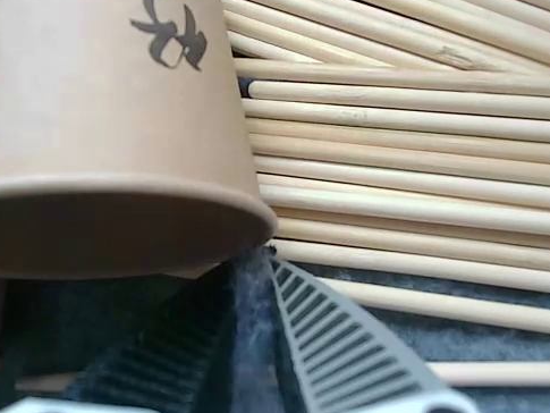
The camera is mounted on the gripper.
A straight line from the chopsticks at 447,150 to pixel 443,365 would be 55mm long.
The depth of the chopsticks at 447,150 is 136mm.
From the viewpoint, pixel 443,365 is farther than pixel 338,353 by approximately 36mm.
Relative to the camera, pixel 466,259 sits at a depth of 134mm.
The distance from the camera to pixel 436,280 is 137mm.
